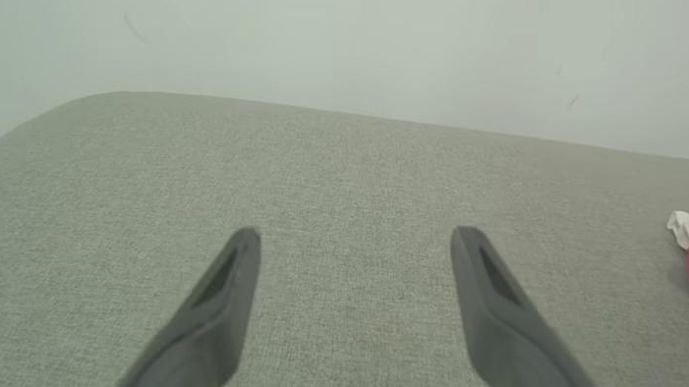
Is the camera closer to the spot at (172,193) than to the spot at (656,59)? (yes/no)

yes

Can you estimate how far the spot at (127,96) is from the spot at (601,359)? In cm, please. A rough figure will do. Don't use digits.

forty-nine centimetres

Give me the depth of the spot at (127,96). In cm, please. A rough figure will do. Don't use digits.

fifty-one centimetres

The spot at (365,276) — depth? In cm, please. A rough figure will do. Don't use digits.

twenty-seven centimetres

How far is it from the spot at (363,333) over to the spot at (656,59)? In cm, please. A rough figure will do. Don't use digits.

sixty centimetres

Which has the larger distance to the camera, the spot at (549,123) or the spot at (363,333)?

the spot at (549,123)

